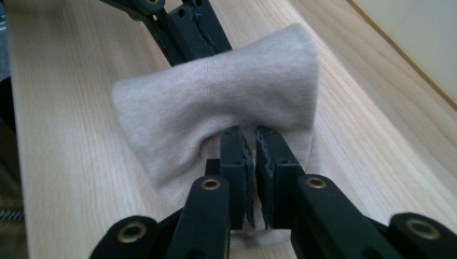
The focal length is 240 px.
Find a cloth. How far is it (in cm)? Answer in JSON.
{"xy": [246, 89], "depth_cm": 8.4}
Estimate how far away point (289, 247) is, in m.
0.100
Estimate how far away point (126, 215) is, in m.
0.116
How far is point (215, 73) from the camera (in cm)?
8.6
